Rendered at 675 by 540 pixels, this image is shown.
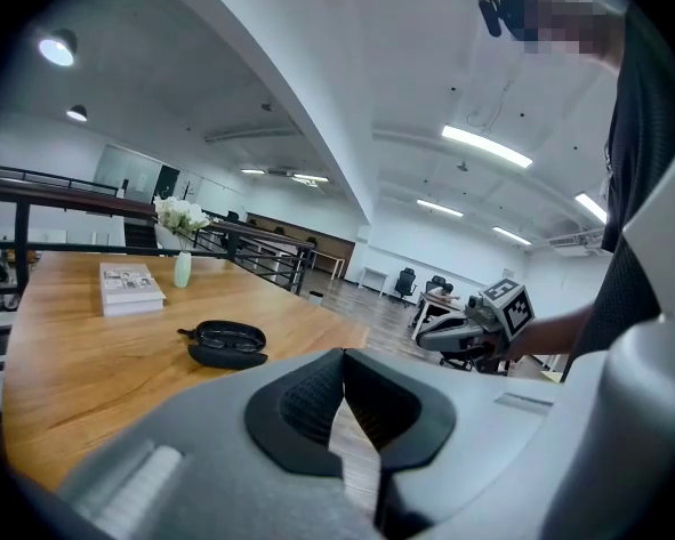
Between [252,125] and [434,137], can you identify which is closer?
[434,137]

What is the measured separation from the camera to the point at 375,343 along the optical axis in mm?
2305

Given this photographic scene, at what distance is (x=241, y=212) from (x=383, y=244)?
515.5cm

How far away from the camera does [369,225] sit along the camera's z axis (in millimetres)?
5383

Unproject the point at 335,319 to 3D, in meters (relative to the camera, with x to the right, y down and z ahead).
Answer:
(-0.011, 0.227, 0.778)

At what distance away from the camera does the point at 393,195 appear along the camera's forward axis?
505.6cm

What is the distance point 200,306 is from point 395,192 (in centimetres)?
549.7

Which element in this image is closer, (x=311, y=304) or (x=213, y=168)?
(x=311, y=304)

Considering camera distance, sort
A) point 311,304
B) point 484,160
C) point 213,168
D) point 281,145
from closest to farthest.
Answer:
point 311,304 < point 484,160 < point 281,145 < point 213,168

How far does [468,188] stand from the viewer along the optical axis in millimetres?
3305

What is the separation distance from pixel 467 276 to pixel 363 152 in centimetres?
477.1

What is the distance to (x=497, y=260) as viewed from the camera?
14.545 feet

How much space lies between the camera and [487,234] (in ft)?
14.866

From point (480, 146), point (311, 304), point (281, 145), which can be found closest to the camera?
point (311, 304)

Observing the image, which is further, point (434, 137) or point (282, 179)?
point (282, 179)

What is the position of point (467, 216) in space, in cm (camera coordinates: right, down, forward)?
(391.2, -161.0, 431.2)

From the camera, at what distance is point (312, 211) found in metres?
5.622

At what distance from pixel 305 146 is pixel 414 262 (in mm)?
4576

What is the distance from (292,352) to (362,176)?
11.985 feet

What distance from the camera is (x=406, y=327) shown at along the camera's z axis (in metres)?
3.287

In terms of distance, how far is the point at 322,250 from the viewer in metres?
5.790

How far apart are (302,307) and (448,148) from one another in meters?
3.616

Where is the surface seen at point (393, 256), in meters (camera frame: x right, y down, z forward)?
(1.778, -0.435, 5.311)
